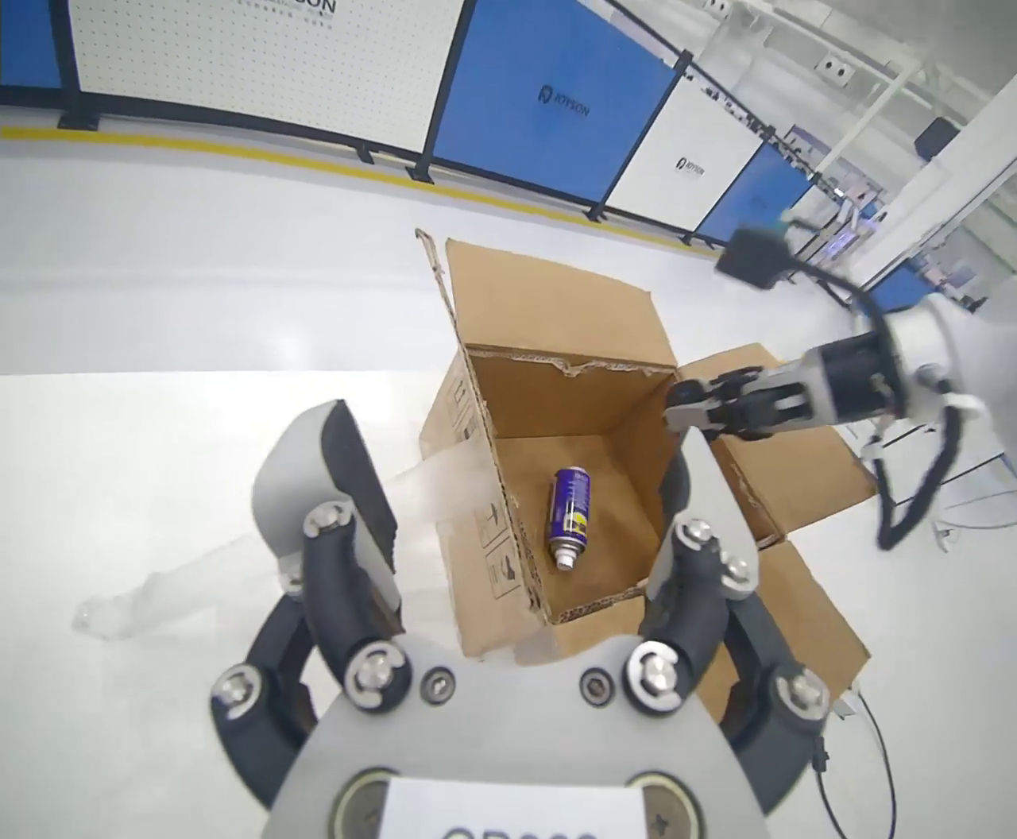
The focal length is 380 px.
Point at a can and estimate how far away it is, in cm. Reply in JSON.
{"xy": [570, 490], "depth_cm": 44.3}
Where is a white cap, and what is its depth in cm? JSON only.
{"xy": [566, 554], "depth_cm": 41.4}
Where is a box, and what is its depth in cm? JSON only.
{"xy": [562, 371], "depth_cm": 40.8}
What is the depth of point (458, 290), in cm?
35.5
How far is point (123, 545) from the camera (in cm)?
28.1
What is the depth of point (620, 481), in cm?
55.0
